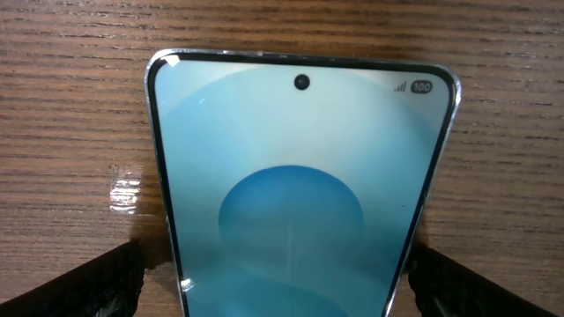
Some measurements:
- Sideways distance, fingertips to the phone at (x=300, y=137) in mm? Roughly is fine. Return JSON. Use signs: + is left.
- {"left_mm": -6}
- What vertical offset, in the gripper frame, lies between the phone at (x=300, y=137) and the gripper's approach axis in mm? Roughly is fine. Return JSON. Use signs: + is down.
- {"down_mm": -46}
